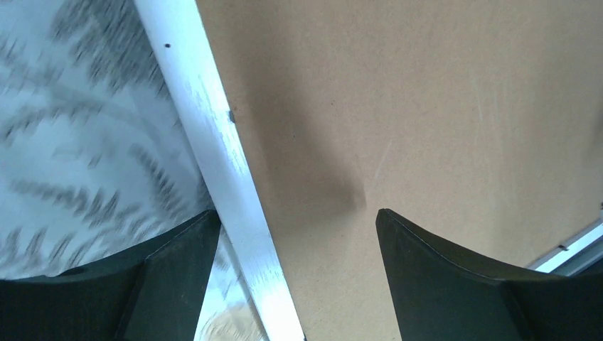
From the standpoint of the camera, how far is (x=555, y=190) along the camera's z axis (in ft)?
0.900

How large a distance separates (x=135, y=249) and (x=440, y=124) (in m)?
0.180

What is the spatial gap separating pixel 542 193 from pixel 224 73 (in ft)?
0.939

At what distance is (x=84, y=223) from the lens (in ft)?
0.420

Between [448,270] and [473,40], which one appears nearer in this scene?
[448,270]

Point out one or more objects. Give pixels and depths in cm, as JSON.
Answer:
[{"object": "board", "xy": [427, 106], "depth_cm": 18.4}]

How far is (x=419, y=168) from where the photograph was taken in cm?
19.7

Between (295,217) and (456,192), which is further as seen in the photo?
(456,192)

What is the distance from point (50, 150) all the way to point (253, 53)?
0.089m

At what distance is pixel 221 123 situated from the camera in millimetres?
138

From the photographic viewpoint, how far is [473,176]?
0.729 feet

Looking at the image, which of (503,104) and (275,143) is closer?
(275,143)

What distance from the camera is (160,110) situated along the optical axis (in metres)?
0.127

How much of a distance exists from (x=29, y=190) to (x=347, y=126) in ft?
0.467

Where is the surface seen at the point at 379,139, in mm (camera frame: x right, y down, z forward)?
(44, -20, 177)

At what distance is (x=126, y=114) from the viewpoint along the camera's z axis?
0.122 m

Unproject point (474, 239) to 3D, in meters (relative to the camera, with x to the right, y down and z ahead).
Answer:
(0.138, 0.053, 0.245)

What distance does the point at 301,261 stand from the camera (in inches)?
7.16
